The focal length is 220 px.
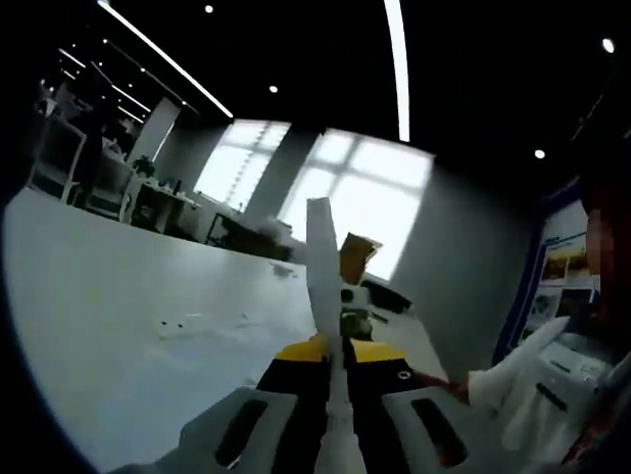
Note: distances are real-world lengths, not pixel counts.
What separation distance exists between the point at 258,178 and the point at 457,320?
3521mm

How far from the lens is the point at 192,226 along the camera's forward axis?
3.022 meters

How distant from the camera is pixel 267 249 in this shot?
8.665 ft

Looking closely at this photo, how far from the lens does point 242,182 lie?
11.441 ft

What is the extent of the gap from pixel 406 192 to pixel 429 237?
642 millimetres

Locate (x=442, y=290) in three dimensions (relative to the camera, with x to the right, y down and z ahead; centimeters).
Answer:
(146.3, 62.7, 212.4)

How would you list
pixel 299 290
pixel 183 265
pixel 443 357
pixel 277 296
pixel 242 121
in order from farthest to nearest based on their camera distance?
1. pixel 242 121
2. pixel 443 357
3. pixel 299 290
4. pixel 277 296
5. pixel 183 265

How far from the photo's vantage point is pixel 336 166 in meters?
2.926

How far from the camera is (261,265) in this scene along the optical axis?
120.7 cm

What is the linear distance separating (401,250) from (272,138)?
284.3 cm

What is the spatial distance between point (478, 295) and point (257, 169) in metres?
3.740

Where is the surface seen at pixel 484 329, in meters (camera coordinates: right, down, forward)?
(1.981, 1.113, 1.788)

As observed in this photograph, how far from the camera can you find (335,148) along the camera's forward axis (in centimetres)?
299.9

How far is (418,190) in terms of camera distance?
2471 millimetres

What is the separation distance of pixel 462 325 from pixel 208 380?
8.700 feet

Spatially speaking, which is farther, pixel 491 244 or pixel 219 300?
pixel 491 244

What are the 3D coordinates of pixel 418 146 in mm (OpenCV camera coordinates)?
(1418, -1283, 2584)

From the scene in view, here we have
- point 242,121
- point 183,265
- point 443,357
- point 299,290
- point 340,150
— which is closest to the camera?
point 183,265

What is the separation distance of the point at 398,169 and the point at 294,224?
1603mm

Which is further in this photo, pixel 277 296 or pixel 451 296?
pixel 451 296

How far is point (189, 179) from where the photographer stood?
4169mm

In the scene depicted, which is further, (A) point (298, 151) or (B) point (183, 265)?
(A) point (298, 151)

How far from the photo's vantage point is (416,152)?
2.577 meters
